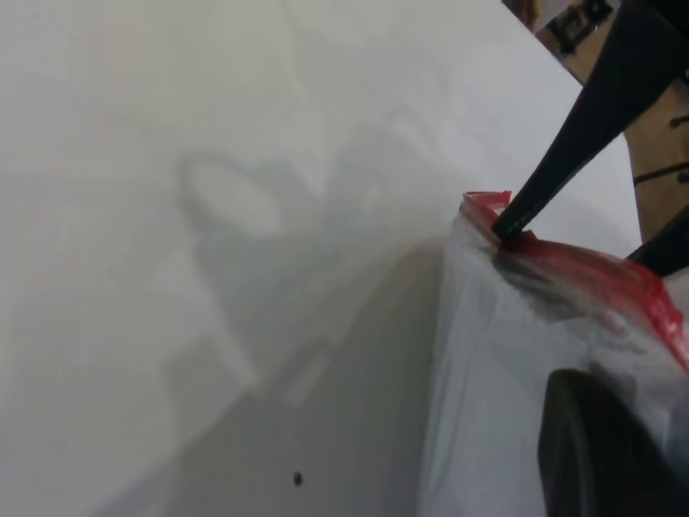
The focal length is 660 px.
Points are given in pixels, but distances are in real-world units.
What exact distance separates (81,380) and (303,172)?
157mm

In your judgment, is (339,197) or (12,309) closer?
(12,309)

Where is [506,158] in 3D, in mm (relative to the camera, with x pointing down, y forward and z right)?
(-80, 489, 114)

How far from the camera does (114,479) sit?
0.201 meters

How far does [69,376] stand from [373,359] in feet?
0.438

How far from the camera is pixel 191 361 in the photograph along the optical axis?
0.239 m

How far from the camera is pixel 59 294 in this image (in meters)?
0.219

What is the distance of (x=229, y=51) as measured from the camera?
0.337m

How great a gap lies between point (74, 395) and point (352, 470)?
0.110 meters

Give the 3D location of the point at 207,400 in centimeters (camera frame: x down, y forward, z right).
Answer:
(4.8, 23.5, -5.1)

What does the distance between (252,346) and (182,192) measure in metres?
0.071

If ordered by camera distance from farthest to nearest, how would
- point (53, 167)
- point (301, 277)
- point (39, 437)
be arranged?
point (301, 277)
point (53, 167)
point (39, 437)

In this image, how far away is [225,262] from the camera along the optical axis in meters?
0.270

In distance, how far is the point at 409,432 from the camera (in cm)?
29.1

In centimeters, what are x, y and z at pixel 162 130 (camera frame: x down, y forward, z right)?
(-5.8, 28.2, -8.1)

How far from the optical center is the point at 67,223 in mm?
233

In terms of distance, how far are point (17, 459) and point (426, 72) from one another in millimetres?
372

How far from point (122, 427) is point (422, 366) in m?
0.150

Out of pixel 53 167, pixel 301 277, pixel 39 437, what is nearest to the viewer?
pixel 39 437

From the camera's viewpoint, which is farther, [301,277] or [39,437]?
[301,277]

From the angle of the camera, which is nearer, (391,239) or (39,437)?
(39,437)

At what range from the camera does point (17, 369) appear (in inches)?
7.84

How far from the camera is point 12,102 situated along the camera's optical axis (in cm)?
24.1
